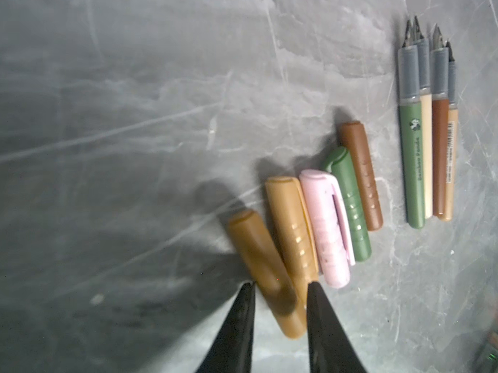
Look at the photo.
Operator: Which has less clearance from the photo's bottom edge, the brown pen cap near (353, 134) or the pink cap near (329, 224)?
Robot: the pink cap
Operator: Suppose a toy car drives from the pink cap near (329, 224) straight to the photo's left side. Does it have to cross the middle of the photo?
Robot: yes
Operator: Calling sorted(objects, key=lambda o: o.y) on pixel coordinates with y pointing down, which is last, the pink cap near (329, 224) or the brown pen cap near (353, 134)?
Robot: the pink cap
